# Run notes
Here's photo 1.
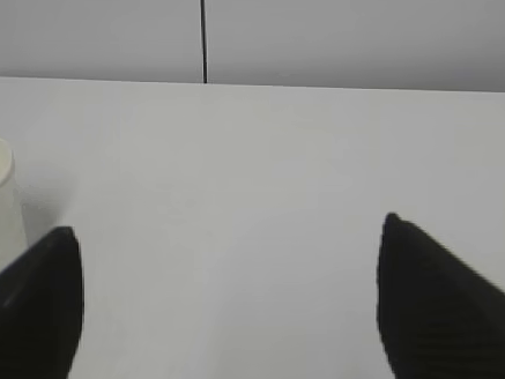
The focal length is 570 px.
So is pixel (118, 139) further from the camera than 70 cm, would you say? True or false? false
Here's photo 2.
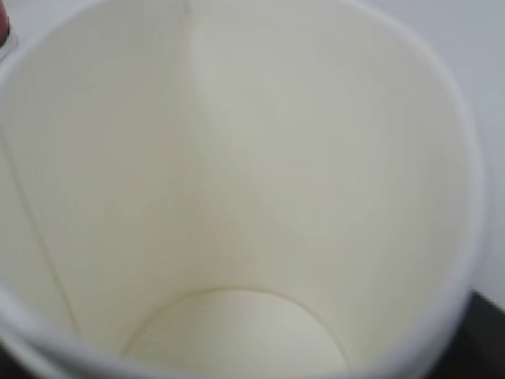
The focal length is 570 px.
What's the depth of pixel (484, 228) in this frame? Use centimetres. 16.8
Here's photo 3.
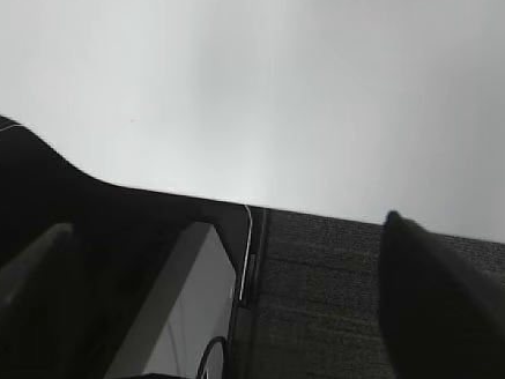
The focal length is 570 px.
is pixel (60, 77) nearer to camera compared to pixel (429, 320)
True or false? false
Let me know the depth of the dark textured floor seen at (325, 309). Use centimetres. 95.5
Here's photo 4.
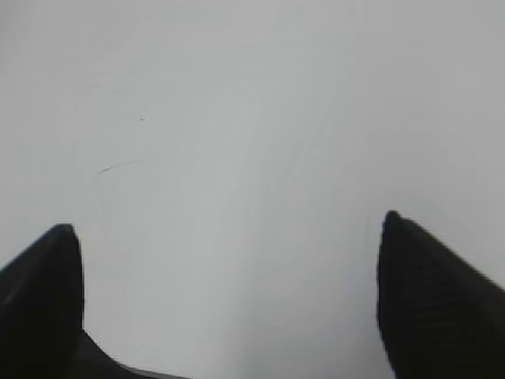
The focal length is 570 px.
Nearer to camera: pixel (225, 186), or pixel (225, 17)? pixel (225, 186)
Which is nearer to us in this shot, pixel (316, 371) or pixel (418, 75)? pixel (316, 371)
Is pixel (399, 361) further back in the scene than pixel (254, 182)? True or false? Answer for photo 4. false
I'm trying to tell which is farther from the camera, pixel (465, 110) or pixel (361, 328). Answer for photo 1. pixel (465, 110)
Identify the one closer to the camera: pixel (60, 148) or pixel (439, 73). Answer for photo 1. pixel (60, 148)
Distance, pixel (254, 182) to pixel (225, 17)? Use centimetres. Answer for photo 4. 15.5
